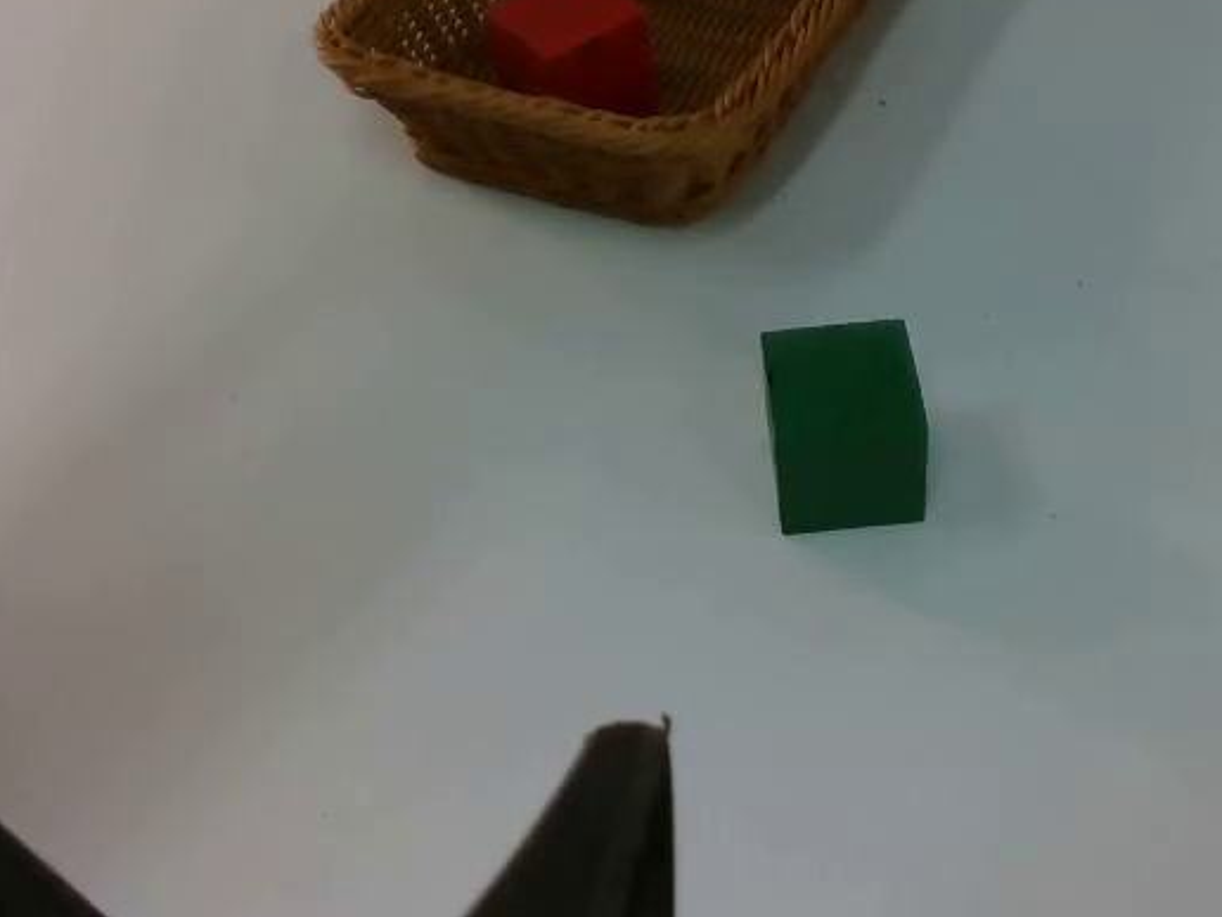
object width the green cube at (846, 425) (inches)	1.9
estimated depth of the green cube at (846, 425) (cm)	45.4
